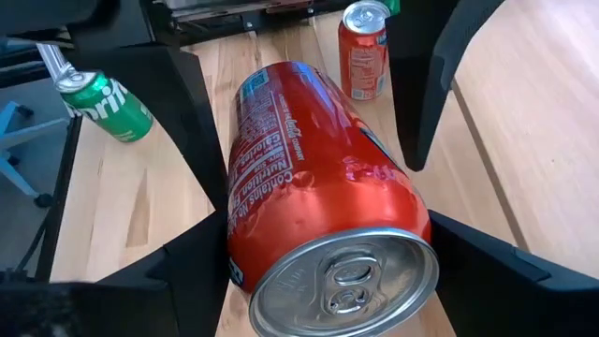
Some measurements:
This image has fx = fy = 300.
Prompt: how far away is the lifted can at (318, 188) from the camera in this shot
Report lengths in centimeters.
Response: 7.5

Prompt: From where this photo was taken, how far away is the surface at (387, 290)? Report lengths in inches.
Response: 3.5

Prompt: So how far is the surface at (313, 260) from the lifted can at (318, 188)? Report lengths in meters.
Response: 0.017

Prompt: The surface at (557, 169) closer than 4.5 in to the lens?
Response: no

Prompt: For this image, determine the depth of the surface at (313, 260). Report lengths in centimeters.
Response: 7.3

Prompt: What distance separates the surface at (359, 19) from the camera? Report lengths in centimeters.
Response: 34.6

